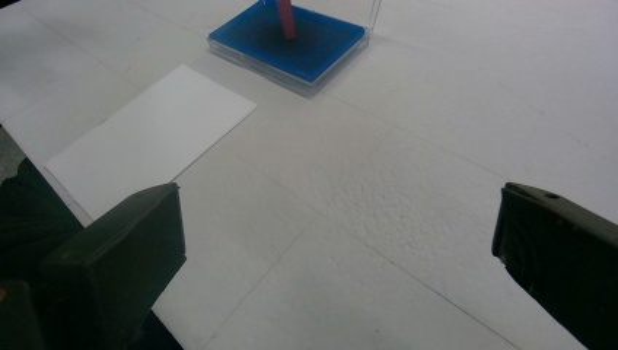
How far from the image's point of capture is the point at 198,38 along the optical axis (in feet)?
1.121

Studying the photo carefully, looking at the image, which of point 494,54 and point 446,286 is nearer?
point 446,286

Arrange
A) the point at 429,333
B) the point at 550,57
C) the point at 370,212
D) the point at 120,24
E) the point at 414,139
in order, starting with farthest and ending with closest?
1. the point at 120,24
2. the point at 550,57
3. the point at 414,139
4. the point at 370,212
5. the point at 429,333

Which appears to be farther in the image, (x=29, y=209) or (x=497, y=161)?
(x=29, y=209)

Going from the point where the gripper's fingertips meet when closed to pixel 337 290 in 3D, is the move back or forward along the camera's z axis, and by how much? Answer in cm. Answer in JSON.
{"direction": "forward", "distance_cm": 6.4}

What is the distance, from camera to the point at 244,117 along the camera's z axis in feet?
0.863

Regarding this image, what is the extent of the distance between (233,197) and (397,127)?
131 millimetres

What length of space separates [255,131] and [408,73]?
5.56 inches

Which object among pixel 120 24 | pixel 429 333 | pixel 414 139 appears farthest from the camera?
pixel 120 24

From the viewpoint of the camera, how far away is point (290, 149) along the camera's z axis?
238mm

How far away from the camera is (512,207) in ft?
0.275

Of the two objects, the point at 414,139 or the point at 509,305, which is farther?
the point at 414,139

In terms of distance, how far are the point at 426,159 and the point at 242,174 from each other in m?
0.131

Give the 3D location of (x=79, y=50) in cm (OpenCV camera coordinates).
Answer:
(-25.9, -14.2, 35.6)

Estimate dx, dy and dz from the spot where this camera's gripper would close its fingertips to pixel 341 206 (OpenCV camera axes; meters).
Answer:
(0.013, 0.012, 0.094)

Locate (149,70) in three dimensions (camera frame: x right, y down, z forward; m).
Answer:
(-0.161, -0.106, 0.319)

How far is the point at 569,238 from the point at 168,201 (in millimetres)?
95

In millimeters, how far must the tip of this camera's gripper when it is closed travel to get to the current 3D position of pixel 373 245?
90

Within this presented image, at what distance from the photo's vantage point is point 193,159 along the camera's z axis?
24.3cm

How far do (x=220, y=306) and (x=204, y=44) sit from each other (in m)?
0.271

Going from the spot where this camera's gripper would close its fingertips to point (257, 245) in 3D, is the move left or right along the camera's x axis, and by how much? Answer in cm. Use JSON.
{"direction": "left", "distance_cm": 4.0}

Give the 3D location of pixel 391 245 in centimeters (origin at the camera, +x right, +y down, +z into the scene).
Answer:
(5.0, 4.2, 18.8)

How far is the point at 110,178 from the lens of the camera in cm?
24.2

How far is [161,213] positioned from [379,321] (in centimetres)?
13.2

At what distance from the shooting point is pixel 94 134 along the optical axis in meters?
0.271

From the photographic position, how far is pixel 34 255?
20.5 cm

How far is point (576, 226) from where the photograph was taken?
67 mm
